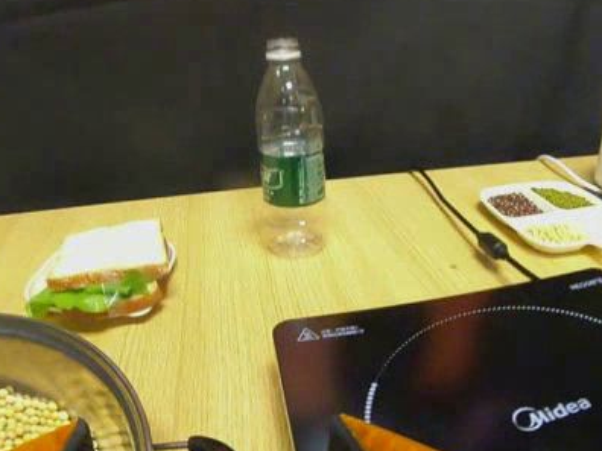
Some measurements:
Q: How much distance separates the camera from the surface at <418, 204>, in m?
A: The range from the camera to the surface at <418, 204> is 0.595 metres.
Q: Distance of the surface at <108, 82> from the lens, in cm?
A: The surface at <108, 82> appears at a camera distance of 61.1 centimetres.
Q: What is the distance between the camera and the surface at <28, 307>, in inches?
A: The estimated depth of the surface at <28, 307> from the camera is 15.4 inches.
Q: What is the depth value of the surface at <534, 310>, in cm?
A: The distance between the lens and the surface at <534, 310> is 30.9 centimetres.
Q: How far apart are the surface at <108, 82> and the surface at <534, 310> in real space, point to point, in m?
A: The surface at <108, 82> and the surface at <534, 310> are 0.602 metres apart.
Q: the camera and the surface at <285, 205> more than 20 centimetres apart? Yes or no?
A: Yes.
